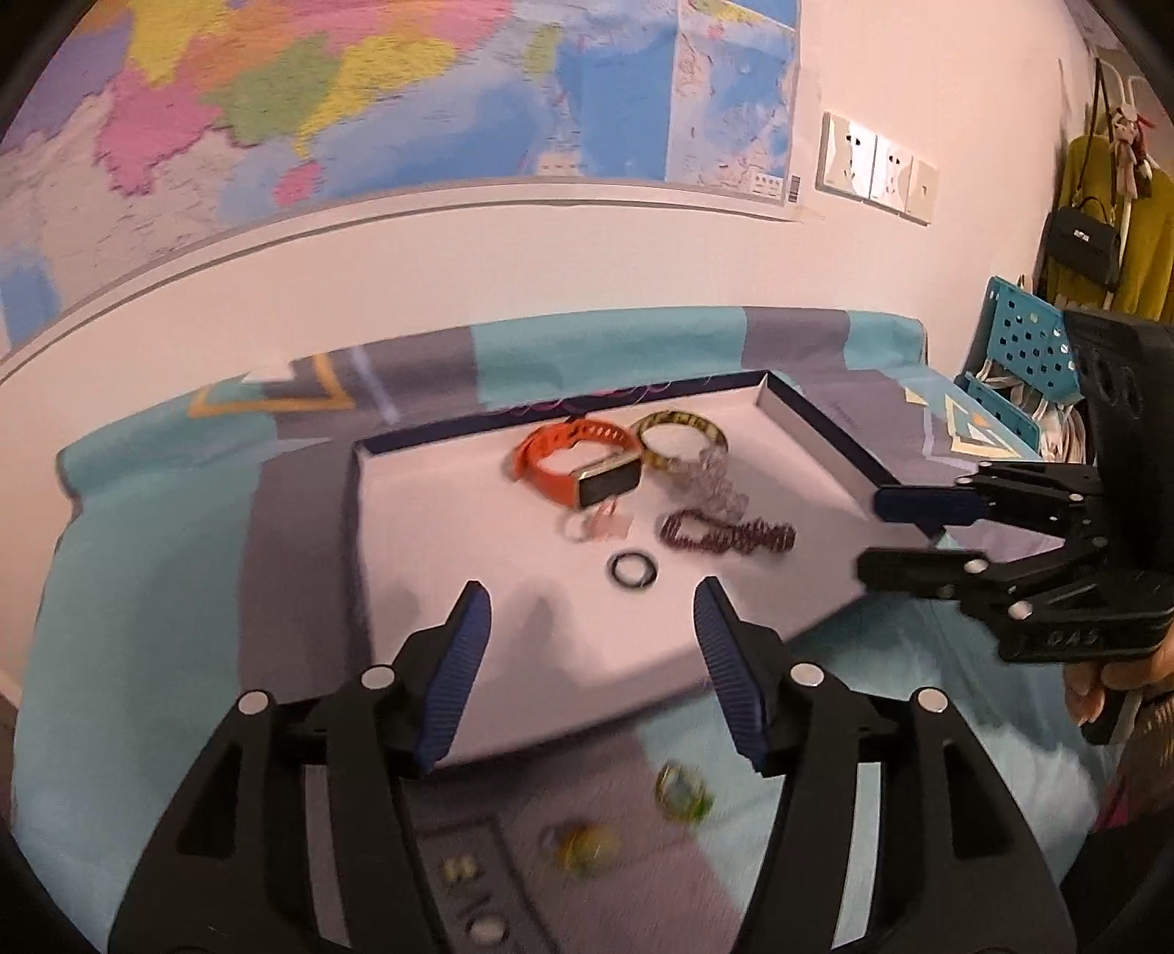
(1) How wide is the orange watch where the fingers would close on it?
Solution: approx. 72 mm
